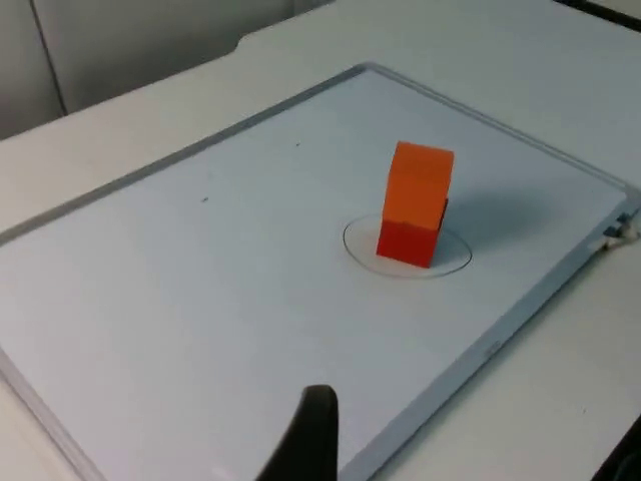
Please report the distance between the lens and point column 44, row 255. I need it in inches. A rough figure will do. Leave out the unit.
22
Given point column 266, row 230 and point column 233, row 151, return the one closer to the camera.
point column 266, row 230
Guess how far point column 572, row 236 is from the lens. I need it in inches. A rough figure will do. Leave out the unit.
24
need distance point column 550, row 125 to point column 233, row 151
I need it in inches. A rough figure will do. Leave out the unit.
15
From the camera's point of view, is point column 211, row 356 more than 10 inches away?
yes
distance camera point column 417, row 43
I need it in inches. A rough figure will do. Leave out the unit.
35
